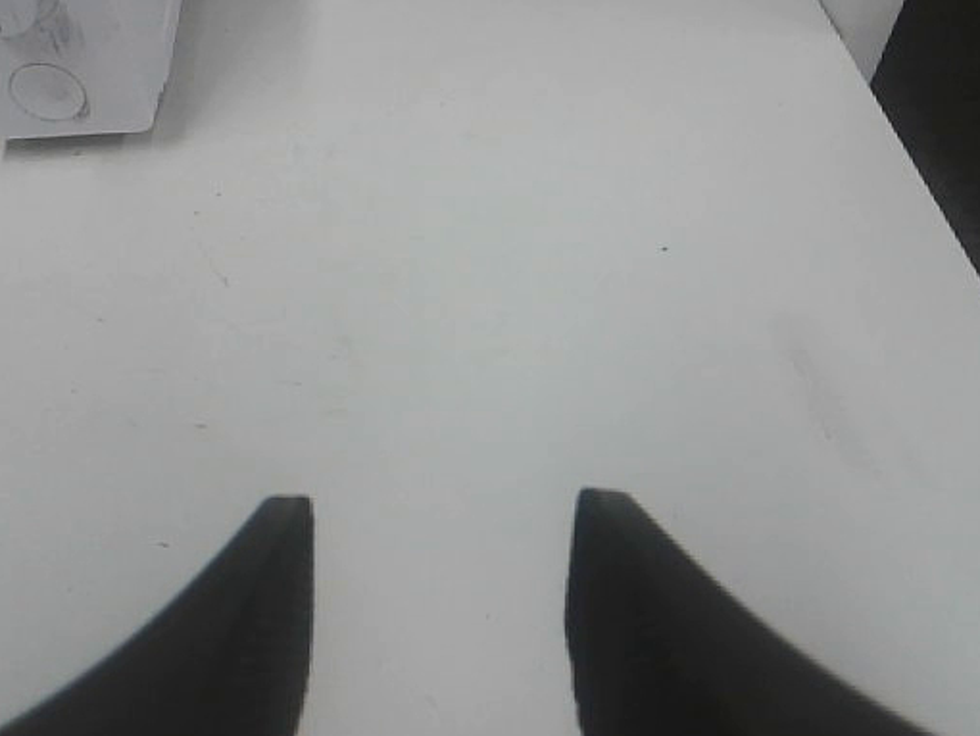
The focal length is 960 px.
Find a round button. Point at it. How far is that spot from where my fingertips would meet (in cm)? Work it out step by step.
Where the fingertips would meet: at (442, 565), depth ≈ 12.0 cm
Round button: at (45, 91), depth ≈ 48.8 cm
Forward = object depth − fingertip depth = 48.8 − 12.0 = 36.8 cm
Right of the fingertips ≈ -19.9 cm
Down from the fingertips ≈ -14.5 cm
Distance = √(forward² + right² + down²) = √(36.8² + (-19.9)² + (-14.5)²) = 44.3 cm
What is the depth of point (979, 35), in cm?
190.9
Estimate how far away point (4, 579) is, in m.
0.377
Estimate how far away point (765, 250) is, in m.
0.479
